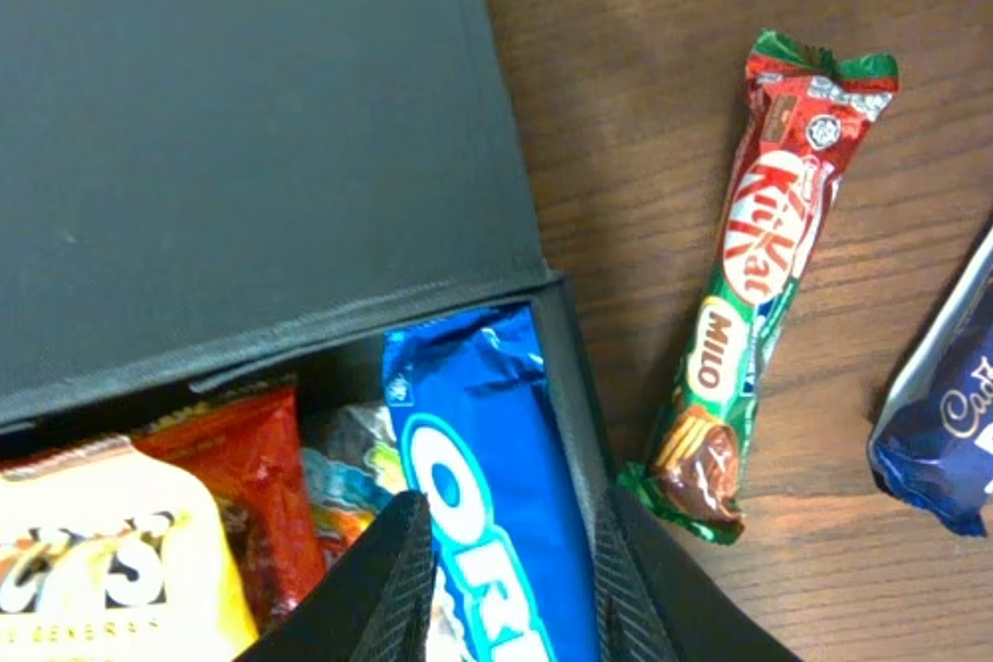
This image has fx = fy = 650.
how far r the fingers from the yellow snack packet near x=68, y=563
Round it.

~12 cm

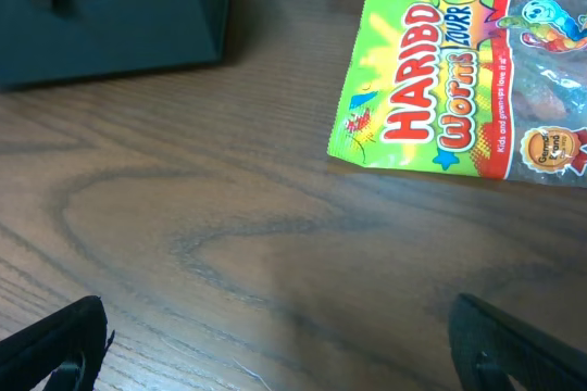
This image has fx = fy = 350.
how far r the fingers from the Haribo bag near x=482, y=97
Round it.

~17 cm

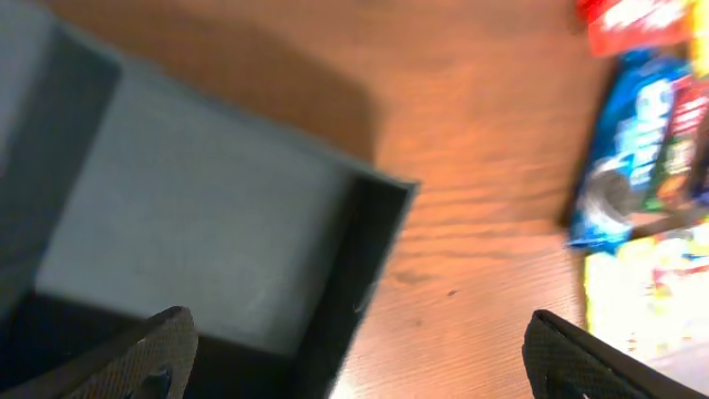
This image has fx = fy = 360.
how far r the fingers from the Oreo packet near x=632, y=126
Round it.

~33 cm

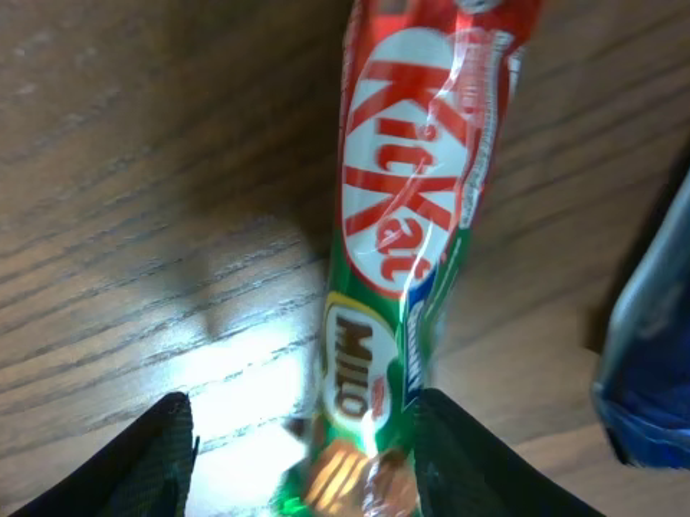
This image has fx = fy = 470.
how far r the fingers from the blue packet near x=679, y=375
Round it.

~8 cm

